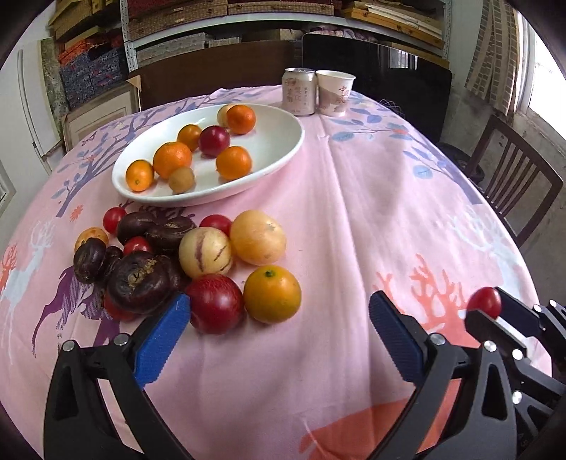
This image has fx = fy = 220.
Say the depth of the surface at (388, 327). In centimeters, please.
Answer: 8.7
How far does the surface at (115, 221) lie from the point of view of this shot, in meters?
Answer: 0.174
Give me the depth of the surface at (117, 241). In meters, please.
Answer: 0.179
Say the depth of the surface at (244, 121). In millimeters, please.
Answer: 275
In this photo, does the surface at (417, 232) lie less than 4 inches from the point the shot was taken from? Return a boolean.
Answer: False
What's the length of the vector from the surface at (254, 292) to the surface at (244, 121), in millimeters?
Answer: 247
